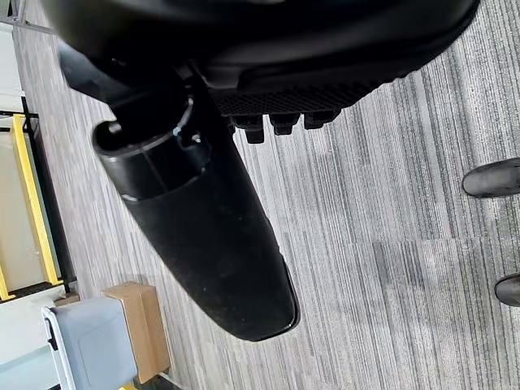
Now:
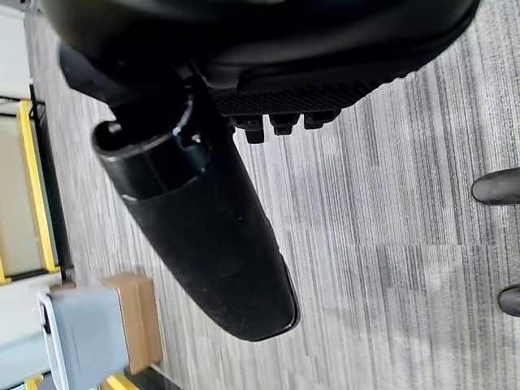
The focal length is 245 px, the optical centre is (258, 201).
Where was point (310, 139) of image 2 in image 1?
[302, 140]
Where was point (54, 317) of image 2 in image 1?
[60, 331]
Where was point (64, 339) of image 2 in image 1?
[71, 353]
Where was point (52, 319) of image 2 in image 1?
[58, 334]
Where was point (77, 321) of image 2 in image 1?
[82, 333]
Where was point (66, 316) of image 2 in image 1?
[71, 329]
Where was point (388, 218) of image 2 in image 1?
[383, 216]
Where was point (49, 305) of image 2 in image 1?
[54, 320]
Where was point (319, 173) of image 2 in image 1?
[312, 173]
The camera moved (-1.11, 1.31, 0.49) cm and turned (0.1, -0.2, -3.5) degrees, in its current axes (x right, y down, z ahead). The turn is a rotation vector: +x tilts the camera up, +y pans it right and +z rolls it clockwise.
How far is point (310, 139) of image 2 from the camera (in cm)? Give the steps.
Match in image 1: (302, 140)
Lens distortion: small
With the camera's turn undone = (302, 140) rotated by (-0.1, 0.2, 3.5) degrees = (306, 143)
Disparity in x = 306 − 310 = -4 px, too small to triangulate
Depth ≈ 72.6 cm
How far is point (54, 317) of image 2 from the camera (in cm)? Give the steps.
Match in image 1: (60, 331)
Lens distortion: small
With the camera's turn undone = (60, 331) rotated by (-0.1, 0.2, 3.5) degrees = (54, 319)
Disparity in y = 319 − 317 = 2 px, too small to triangulate
Depth ≈ 116.3 cm
